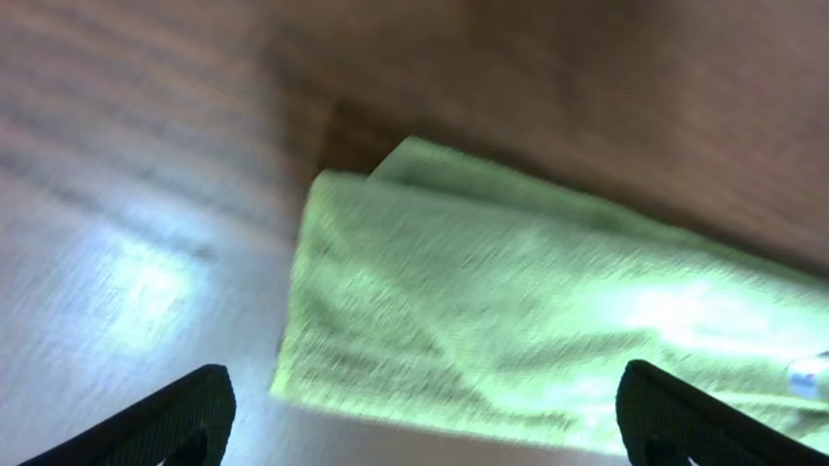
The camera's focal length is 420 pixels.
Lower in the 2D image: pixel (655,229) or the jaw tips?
The jaw tips are lower in the 2D image.
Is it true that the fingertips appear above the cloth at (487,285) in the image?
No.
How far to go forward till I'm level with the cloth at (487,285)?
For the fingertips to be even with the cloth at (487,285), the arm must advance 6.9 centimeters.
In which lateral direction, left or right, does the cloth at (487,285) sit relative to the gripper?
For alignment with the cloth at (487,285), the direction of travel is right.
